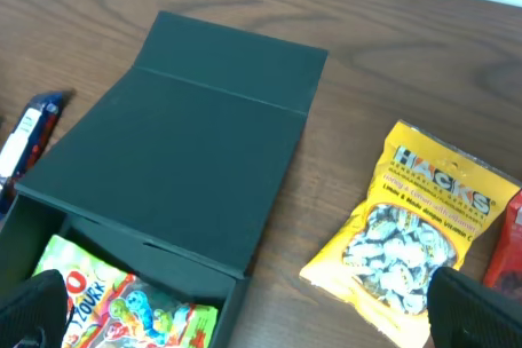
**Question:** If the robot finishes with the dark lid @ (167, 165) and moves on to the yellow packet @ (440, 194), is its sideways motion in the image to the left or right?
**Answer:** Right

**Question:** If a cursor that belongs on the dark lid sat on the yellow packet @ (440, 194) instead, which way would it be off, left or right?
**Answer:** Right

